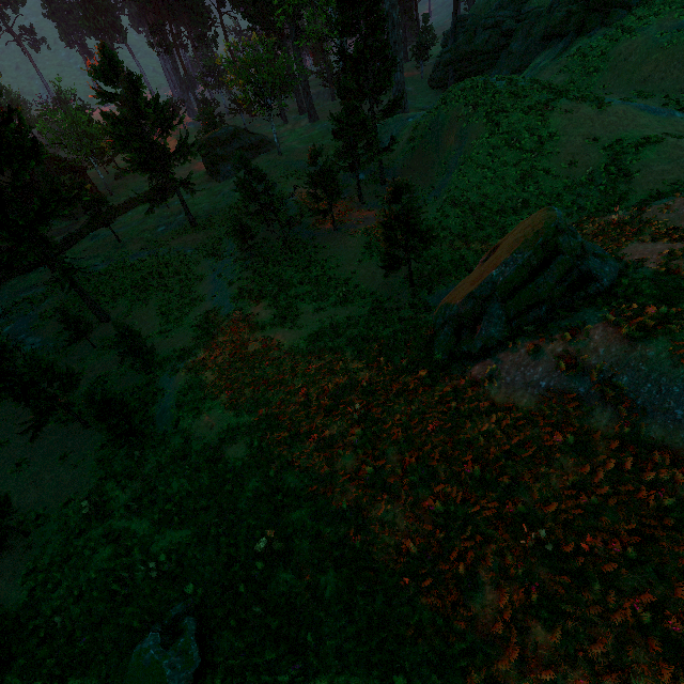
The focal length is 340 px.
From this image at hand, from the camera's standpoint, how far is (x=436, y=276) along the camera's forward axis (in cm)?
1977

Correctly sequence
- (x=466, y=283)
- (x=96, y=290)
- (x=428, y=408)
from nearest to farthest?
(x=428, y=408), (x=466, y=283), (x=96, y=290)

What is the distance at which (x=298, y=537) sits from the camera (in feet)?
31.4

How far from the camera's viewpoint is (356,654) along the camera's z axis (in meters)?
7.09

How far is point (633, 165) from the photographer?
57.1ft

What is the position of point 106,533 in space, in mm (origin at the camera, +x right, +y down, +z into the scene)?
(-8290, 6749, 12031)

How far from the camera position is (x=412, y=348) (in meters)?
14.4

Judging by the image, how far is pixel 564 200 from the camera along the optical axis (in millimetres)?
18922

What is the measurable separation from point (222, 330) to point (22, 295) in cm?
2163

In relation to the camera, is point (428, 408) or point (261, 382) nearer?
point (428, 408)

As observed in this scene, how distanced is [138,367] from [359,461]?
1740 cm

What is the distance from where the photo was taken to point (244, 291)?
24438mm

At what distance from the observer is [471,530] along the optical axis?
7.87 metres

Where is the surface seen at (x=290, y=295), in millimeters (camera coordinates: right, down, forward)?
(-3398, -3048, 22422)

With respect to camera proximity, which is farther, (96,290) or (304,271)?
(96,290)

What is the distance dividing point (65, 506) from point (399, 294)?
18387 mm

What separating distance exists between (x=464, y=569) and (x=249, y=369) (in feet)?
41.2

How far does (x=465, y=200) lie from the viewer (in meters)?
23.2

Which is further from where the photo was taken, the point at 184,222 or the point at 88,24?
the point at 88,24

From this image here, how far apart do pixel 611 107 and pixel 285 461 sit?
26888 millimetres

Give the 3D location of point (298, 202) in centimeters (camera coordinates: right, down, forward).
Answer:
(-397, -1281, 3141)

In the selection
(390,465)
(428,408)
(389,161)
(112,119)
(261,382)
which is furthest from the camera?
(389,161)

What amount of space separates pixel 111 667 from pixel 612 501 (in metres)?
12.5
